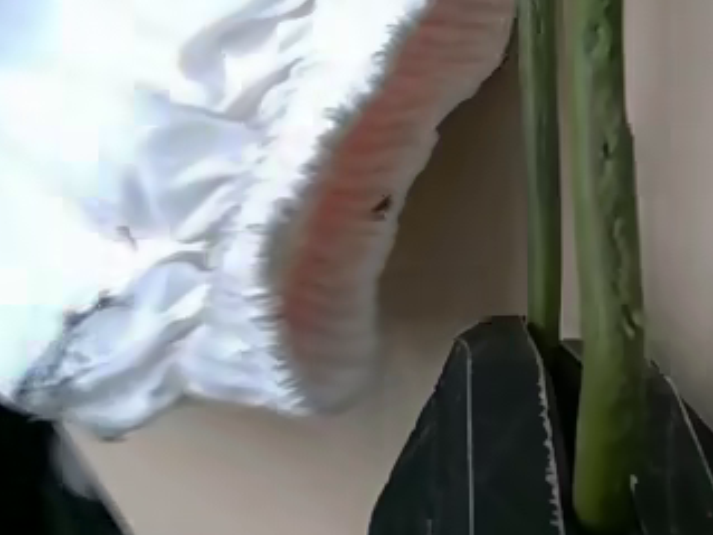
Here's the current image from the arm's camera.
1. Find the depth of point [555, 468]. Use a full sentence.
In this image, the depth of point [555, 468] is roughly 2.5 inches.
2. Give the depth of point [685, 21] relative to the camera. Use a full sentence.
The distance between the lens and point [685, 21] is 3.5 inches.
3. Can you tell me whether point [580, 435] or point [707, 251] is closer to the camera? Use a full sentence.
Of point [580, 435] and point [707, 251], nearest the camera position is point [580, 435].
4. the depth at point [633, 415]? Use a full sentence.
Looking through the camera, point [633, 415] is about 2.4 inches away.
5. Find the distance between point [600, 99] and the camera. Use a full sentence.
From where the picture was taken, point [600, 99] is about 2.2 inches away.
